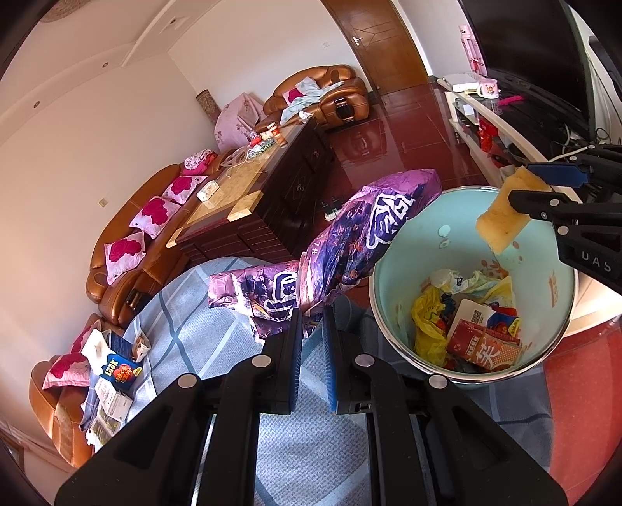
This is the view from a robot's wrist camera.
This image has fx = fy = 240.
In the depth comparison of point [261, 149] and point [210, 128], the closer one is point [261, 149].
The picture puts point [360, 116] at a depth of 2.3 m.
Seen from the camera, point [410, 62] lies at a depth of 2.4 m.
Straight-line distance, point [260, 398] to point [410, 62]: 4.0 m.
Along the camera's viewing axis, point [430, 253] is 0.3 m out.
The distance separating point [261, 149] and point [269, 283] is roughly 1.6 m.
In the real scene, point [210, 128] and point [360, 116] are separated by 2.6 m, point to point.
